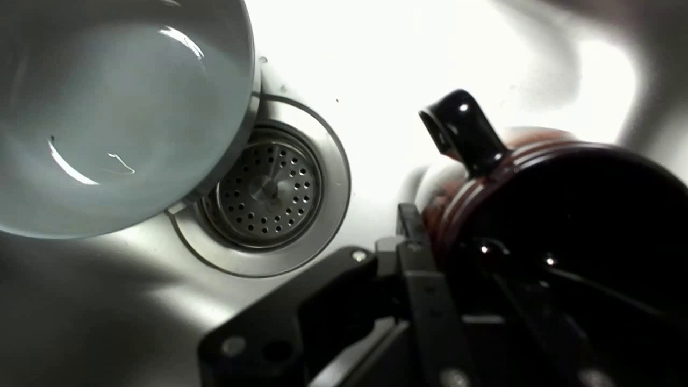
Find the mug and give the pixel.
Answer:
[570,215]

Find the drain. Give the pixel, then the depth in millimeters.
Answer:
(264, 188), 264 millimeters

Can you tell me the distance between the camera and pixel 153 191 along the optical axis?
0.808 feet

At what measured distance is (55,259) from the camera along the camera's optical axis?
25.7cm

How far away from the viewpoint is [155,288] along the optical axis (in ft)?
0.844

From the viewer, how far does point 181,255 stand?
0.855ft

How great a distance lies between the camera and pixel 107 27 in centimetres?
26.2

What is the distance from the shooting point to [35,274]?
25.2cm

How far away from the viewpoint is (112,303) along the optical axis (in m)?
0.254

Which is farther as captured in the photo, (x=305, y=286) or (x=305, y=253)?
(x=305, y=253)

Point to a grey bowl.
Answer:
(123, 117)

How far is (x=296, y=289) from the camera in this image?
0.105m

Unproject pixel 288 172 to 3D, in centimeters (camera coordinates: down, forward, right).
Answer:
(-1.4, 26.4, -4.0)

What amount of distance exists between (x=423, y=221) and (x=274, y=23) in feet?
0.635

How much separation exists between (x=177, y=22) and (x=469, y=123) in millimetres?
224

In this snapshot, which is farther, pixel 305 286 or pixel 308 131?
pixel 308 131

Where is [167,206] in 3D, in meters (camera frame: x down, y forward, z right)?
(0.006, 0.200, -0.091)

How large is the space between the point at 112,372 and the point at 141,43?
0.693ft

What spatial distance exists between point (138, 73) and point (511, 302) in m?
0.267
